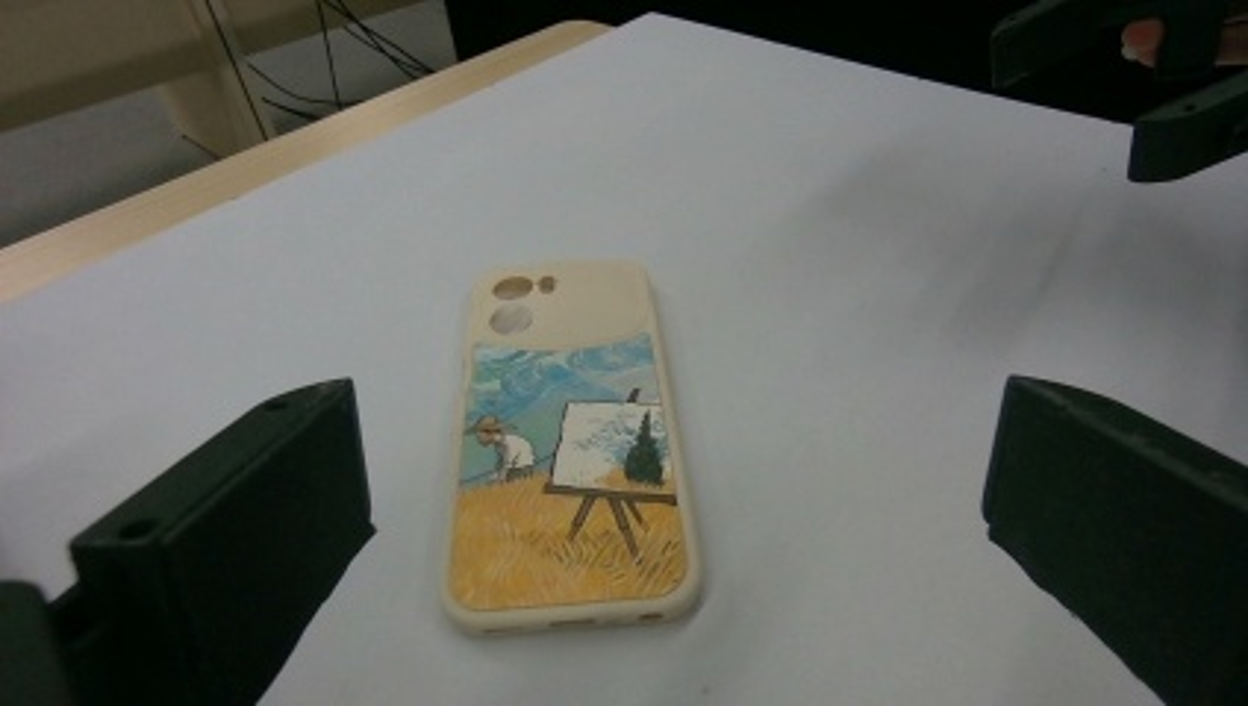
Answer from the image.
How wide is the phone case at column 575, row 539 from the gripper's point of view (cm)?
8
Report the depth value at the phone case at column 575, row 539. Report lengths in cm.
19
